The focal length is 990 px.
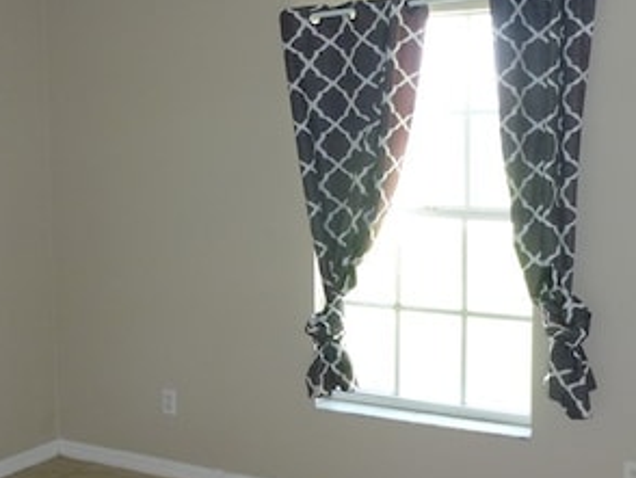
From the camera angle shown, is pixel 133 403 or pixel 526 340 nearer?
pixel 526 340

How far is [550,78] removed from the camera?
3338 mm

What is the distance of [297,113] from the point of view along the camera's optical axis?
383 cm

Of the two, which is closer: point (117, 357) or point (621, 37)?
point (621, 37)

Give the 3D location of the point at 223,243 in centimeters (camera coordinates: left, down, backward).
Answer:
(40, 2, -416)

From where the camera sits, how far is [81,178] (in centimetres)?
453

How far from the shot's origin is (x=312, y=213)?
12.7 feet

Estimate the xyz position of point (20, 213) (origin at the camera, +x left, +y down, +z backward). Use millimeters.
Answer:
(1351, -118, -4471)

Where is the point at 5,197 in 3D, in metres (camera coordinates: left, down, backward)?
(1.40, -0.18, -4.39)

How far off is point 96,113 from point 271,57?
95 centimetres

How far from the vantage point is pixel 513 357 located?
3.74m

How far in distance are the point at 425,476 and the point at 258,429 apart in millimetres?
753

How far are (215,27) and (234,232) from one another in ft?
2.81

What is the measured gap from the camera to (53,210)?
4.62m

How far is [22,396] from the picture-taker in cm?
454

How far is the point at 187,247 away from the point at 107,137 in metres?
0.64

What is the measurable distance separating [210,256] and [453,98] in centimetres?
123

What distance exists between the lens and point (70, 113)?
4516 millimetres

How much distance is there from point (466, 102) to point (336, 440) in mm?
1426

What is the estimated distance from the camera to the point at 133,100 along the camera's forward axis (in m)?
4.33

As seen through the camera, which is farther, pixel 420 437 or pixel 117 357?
pixel 117 357
